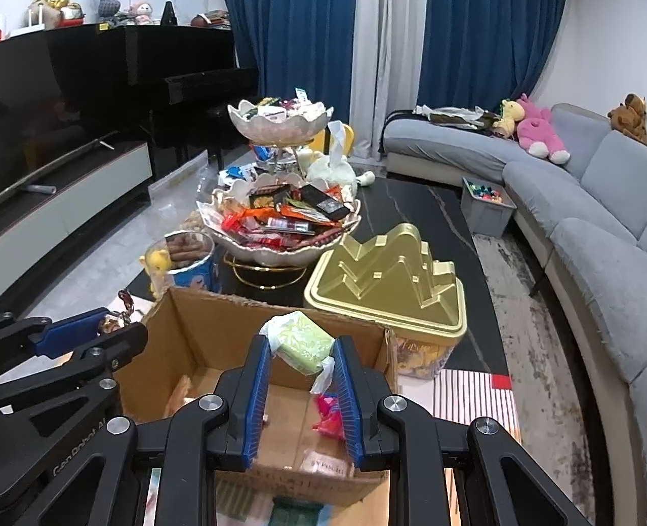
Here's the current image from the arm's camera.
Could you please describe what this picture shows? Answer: A black and blue gripper holds a small wrapped item over an open cardboard box on a living room table with dishes of snacks, near a grey sofa and blue curtains.
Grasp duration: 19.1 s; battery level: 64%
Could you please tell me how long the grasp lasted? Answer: The grasp lasted 19.1 s.
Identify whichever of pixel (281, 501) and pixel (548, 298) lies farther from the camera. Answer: pixel (548, 298)
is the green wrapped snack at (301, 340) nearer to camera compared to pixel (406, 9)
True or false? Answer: true
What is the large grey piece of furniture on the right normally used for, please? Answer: Sitting and relaxing.
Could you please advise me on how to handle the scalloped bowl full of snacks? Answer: Keep it level and lift gently.
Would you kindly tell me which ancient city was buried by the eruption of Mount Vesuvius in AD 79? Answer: Pompeii was buried by the eruption of Mount Vesuvius, along with nearby towns such as Herculaneum.
